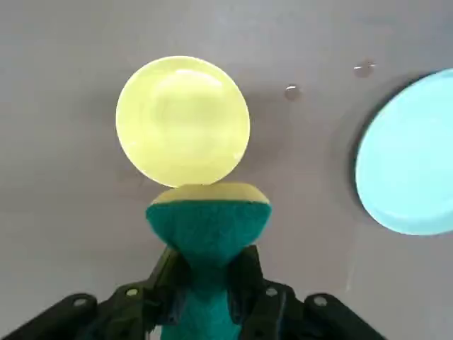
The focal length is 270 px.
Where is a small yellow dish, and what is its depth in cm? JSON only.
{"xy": [182, 120], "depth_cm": 28.0}
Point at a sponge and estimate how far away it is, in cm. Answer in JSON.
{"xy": [207, 234], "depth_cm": 12.6}
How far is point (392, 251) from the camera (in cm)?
35.0
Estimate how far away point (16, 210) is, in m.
0.323
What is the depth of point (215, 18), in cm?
25.6
